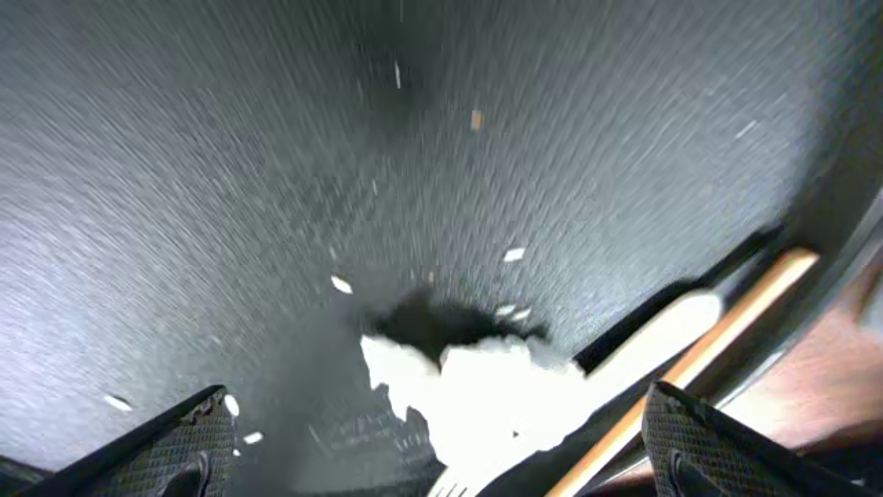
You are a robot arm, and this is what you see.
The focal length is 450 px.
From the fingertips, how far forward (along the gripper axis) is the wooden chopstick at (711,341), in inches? The wooden chopstick at (711,341): 2.7 inches.
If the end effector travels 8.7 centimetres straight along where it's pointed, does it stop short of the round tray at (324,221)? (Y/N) N
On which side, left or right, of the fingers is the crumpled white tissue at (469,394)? From what I can see, right.
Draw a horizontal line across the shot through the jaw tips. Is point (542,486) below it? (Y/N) Y.
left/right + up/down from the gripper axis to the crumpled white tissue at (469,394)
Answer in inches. Move the gripper 0.4 inches right and 2.0 inches down.
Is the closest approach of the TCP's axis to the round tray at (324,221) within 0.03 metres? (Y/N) N
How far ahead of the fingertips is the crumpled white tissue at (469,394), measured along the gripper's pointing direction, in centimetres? Around 5.6 centimetres forward.
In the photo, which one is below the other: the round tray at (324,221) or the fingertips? The fingertips appear below the round tray at (324,221) in the photo.
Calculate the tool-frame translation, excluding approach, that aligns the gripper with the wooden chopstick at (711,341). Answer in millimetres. The alignment correction needed for the wooden chopstick at (711,341) in the gripper's own frame is 104 millimetres right and 35 millimetres down.
